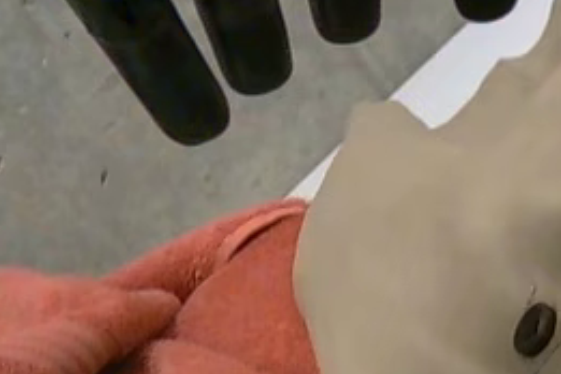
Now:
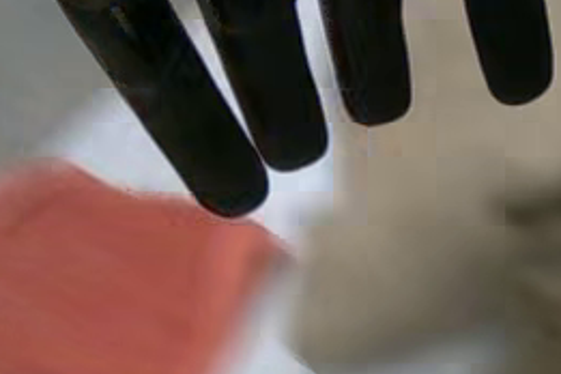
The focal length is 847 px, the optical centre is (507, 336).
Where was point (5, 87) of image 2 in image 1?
[238, 155]
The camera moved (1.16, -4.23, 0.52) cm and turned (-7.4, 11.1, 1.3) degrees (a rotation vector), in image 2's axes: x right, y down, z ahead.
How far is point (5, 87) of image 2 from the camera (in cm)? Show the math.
Same point in image 1: (238, 155)
Lens distortion: too large to triangulate
Estimated depth ≈ 56.3 cm
